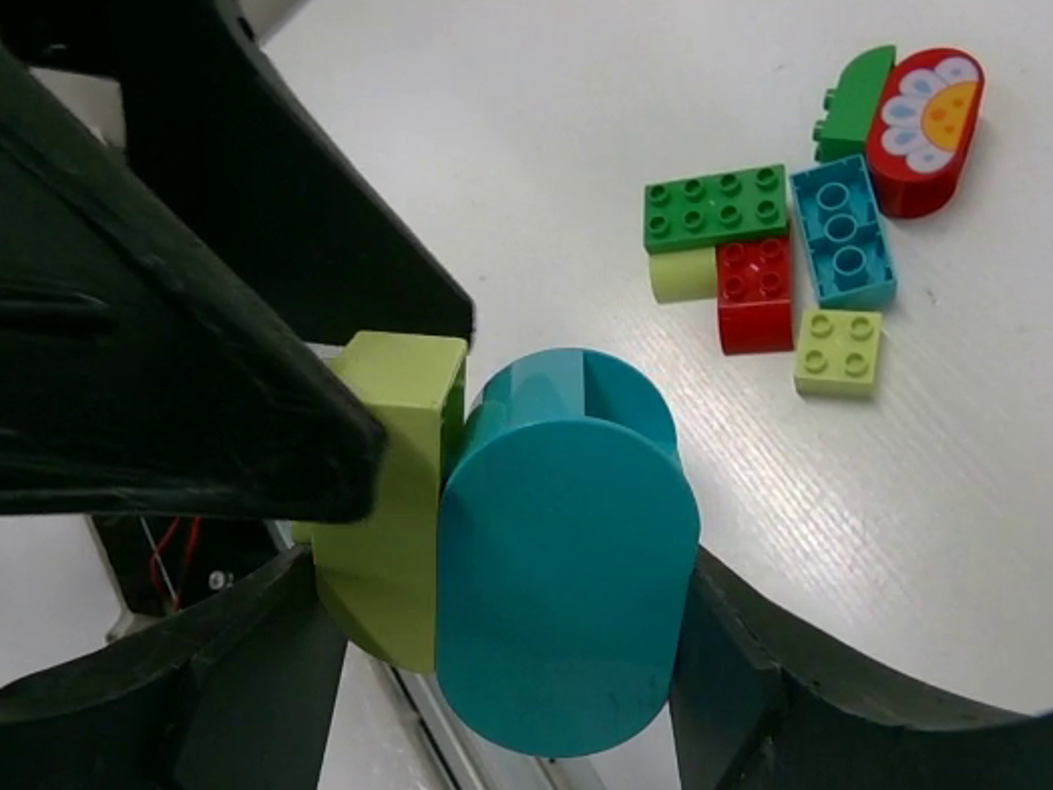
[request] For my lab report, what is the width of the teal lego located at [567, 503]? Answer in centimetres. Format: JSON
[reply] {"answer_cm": 3.8}
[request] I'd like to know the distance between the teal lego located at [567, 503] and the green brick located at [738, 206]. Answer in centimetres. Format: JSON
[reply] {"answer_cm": 27.5}
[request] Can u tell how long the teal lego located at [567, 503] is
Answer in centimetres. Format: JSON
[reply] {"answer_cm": 6.8}
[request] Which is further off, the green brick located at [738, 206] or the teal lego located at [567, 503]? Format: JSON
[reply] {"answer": "green brick"}
